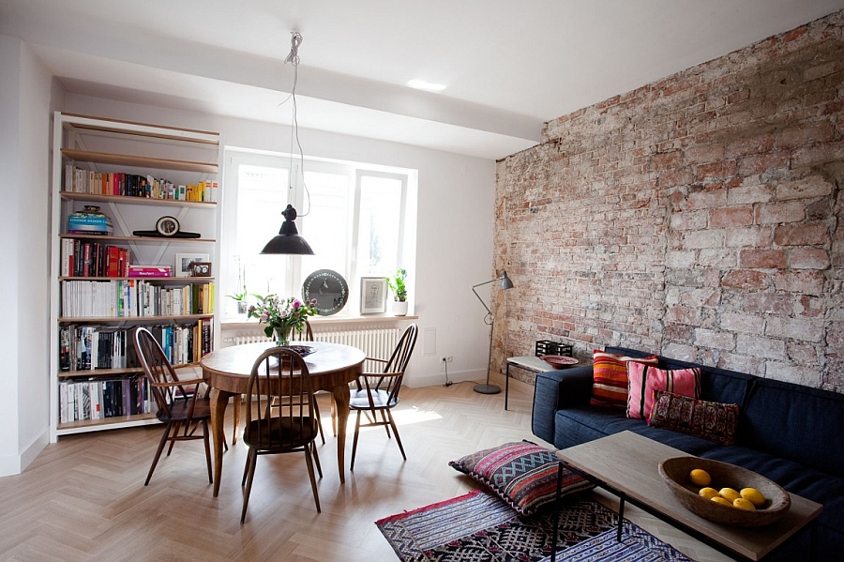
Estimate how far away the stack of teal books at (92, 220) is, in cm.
334.2
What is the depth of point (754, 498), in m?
1.598
